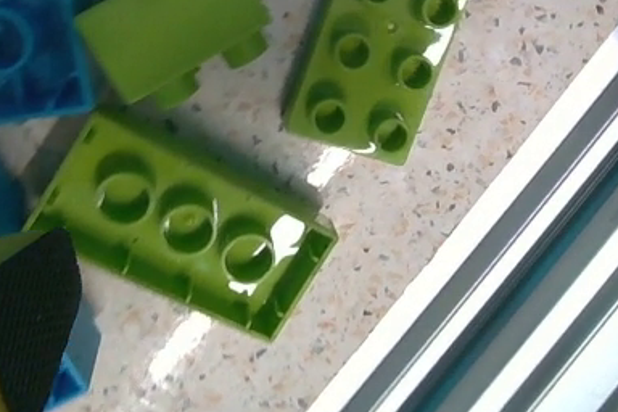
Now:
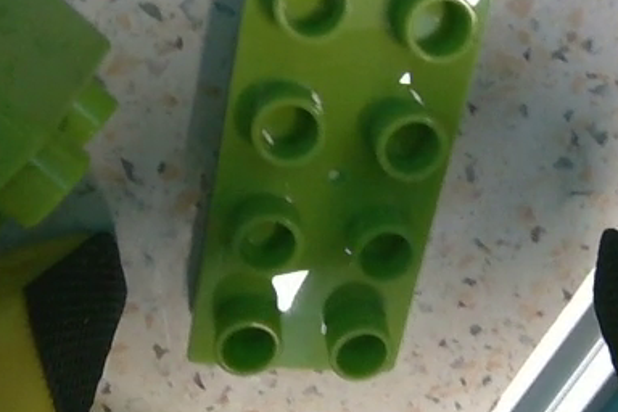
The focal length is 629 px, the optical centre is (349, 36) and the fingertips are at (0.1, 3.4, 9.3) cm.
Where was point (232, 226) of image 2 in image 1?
[333, 41]
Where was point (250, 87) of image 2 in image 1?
out of view
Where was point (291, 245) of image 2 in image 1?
[366, 56]
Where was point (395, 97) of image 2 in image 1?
out of view
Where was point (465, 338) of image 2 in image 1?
[443, 172]
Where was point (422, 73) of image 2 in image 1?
out of view
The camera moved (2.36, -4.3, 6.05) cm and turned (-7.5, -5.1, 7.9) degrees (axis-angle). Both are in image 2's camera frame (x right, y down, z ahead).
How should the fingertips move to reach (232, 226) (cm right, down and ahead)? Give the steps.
Same point in image 1: (333, 41)
Lens distortion: small
Without the rotation = (333, 41) rotated by (7.5, 5.1, -7.9) degrees = (384, -43)
Parallax in y = -43 − 226 = -269 px
Pixels from centre = -43 − 36 = -79 px
Depth = (focal length × move down − pixels from centre × move ahead) ÷ parallax = (629 × (-4.3) − (-79) × 6.05) ÷ (-269) = (-2704.7 − (-477.95)) ÷ (-269) = -2226.75 ÷ (-269) = 8.3 cm
Right of the camera = (x − centre x) × depth ÷ focal length = (232 − 349) × 8.3 ÷ 629 = -1.5 cm
Down from the camera = (y − centre y) × depth ÷ focal length = (226 − 36) × 8.3 ÷ 629 = 2.5 cm
Offset = (right, down, depth) − fingertips = (-1.5, 2.5, 8.3) − (0.1, 3.4, 9.3) = (-1.6, -0.9, -1.0) cm
If I closed now, would that point be between the fingertips? maybe
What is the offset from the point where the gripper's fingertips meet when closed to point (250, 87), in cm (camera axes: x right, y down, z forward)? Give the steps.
Same point in image 1: out of view, so can't triangulate
Depth ≈ 8.0 cm
Right of the camera = (x − centre x) × depth ÷ focal length = (250 − 349) × 8.0 ÷ 629 = -1.3 cm
Down from the camera = (y − centre y) × depth ÷ focal length = (87 − 36) × 8.0 ÷ 629 = 0.6 cm
Offset = (right, down, depth) − fingertips = (-1.3, 0.6, 8.0) − (0.1, 3.4, 9.3) = (-1.4, -2.8, -1.3) cm
If I closed now, would that point be between the fingertips? no
